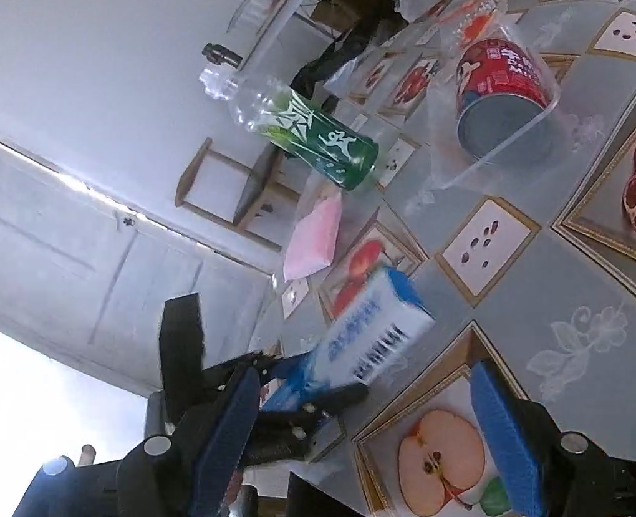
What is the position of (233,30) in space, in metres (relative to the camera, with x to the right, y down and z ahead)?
(-0.352, -0.885, 1.282)

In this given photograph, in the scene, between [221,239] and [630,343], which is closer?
[630,343]

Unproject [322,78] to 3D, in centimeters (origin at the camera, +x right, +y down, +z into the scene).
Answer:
(0.4, -70.7, 139.2)

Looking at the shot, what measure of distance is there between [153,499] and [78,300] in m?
1.980

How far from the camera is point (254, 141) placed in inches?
77.77

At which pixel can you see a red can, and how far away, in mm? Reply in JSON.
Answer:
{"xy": [501, 96], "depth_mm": 193}

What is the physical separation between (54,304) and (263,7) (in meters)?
1.628

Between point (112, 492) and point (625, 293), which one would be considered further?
point (625, 293)

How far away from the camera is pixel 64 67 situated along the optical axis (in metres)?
1.542

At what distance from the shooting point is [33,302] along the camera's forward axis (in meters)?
1.513

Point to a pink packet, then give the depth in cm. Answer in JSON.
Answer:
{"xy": [313, 239], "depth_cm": 44.2}

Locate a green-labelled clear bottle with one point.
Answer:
(303, 128)

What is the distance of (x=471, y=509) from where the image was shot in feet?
0.515

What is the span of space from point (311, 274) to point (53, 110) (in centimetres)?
188.2

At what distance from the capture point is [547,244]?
0.631 feet

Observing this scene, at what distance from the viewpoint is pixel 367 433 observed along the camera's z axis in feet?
0.850

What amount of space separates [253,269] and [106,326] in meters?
0.883

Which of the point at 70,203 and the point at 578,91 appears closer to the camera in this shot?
the point at 578,91

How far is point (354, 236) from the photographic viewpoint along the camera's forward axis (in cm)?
42.1

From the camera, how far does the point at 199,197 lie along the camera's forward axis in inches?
70.56
